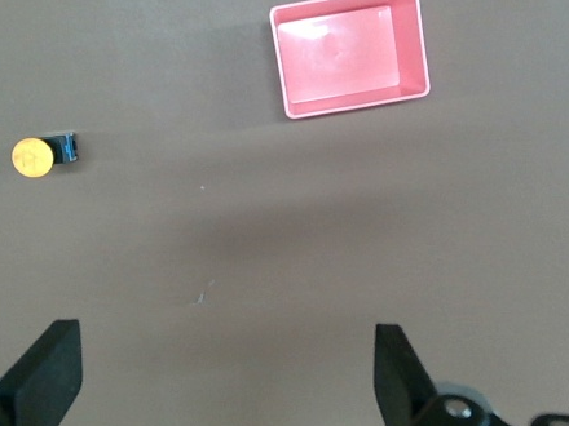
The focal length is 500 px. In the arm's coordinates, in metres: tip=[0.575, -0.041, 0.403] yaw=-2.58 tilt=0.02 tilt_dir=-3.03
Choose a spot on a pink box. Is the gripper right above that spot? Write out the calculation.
Pink box: pixel (349, 49)
Where the gripper would land: (246, 162)
Error right in the picture ≈ 0.116 m
Error up in the picture ≈ 0.124 m
Picture right, in the arm's axes = (cos(yaw), sin(yaw)) = (cos(-2.58), sin(-2.58)) = (-0.846, -0.533)
Picture up, in the arm's axes = (-sin(yaw), cos(yaw)) = (0.533, -0.846)
Move = error right × picture right + error up × picture up = 0.116 × (-0.846, -0.533) + 0.124 × (0.533, -0.846) = (-0.032, -0.167) m
New position = tip + move = (0.575, -0.041) + (-0.032, -0.167) = (0.543, -0.208) m
Distance to move = √((-0.032)² + (-0.167)²) = 0.170 m
Lined up (within 0.02 m)? 0.170 ≥ 0.02, so no
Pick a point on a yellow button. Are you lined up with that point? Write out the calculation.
Yellow button: pixel (31, 152)
Where the gripper would land: (246, 162)
Error right in the picture ≈ -0.207 m
Error up in the picture ≈ 0.025 m
Picture right, in the arm's axes = (cos(yaw), sin(yaw)) = (cos(-2.58), sin(-2.58)) = (-0.846, -0.533)
Picture up, in the arm's axes = (-sin(yaw), cos(yaw)) = (0.533, -0.846)
Move = error right × picture right + error up × picture up = -0.207 × (-0.846, -0.533) + 0.025 × (0.533, -0.846) = (0.188, 0.089) m
New position = tip + move = (0.575, -0.041) + (0.188, 0.089) = (0.763, 0.048) m
Distance to move = √(0.188² + 0.089²) = 0.208 m
Lined up (within 0.02 m)? 0.208 ≥ 0.02, so no
